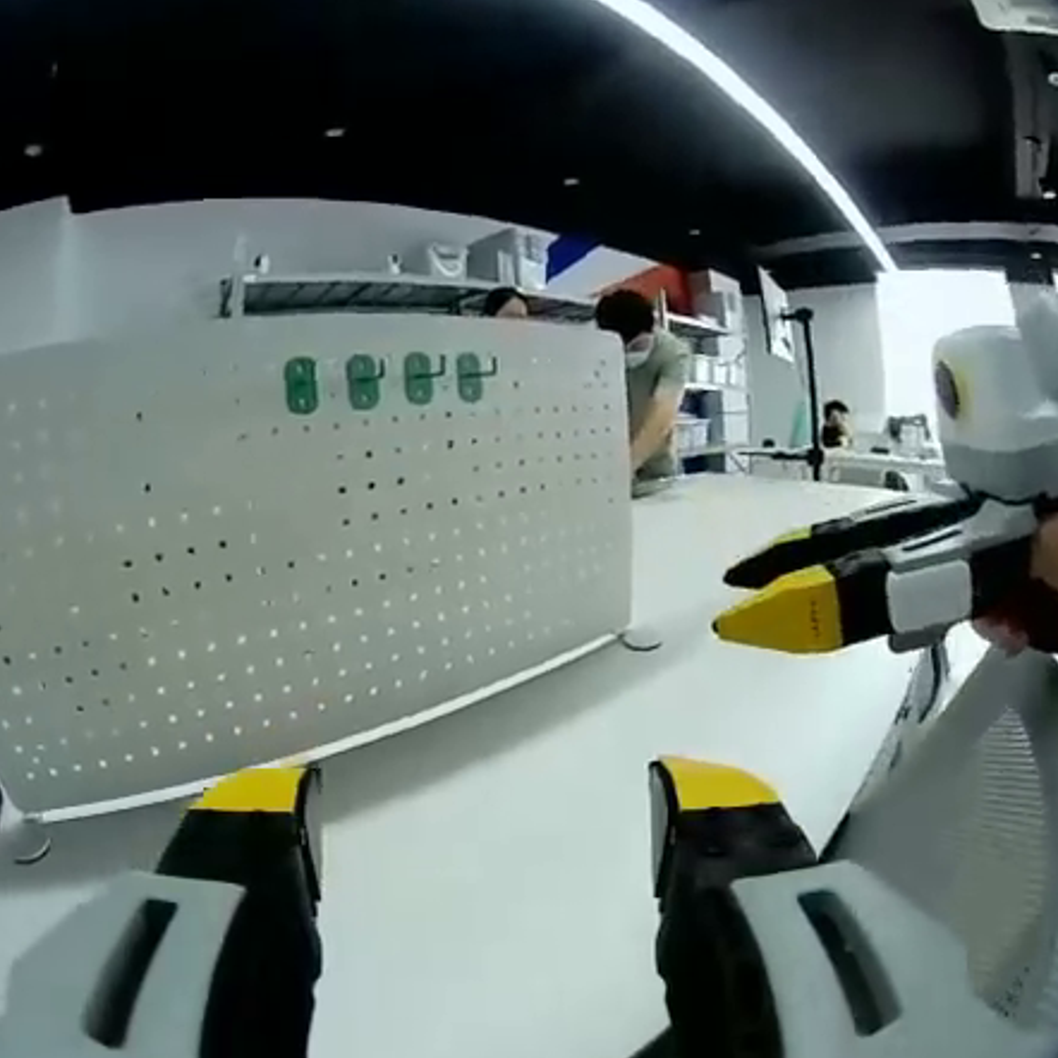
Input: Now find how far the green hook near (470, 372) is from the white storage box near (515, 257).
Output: Around 110.0 inches.
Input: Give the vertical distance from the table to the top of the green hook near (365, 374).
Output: Around 12.9 inches.
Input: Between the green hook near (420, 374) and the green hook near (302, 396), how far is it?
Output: Around 4.1 inches.
